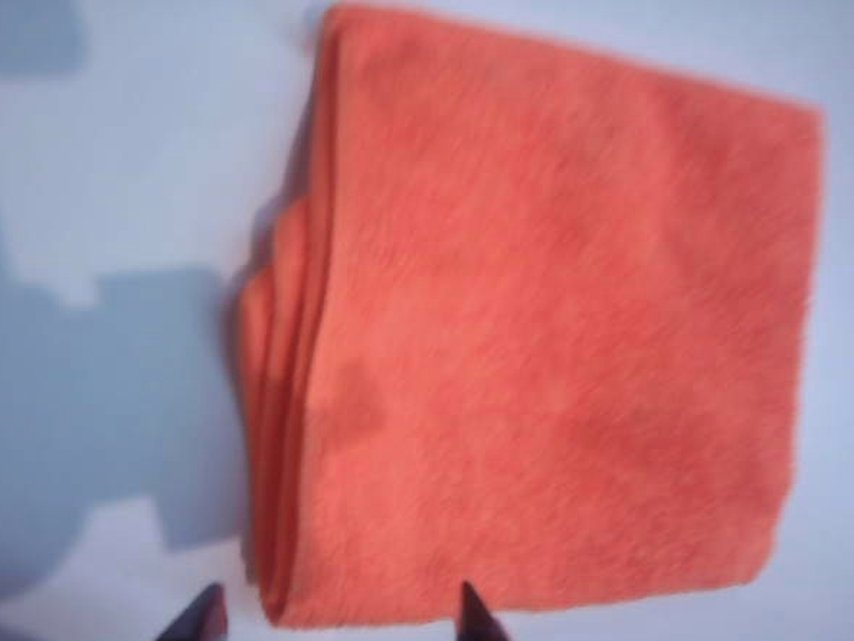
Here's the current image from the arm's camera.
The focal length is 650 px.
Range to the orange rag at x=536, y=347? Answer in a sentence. In this image, the depth of the orange rag at x=536, y=347 is roughly 17.7 centimetres.
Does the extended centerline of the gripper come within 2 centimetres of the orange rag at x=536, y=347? no
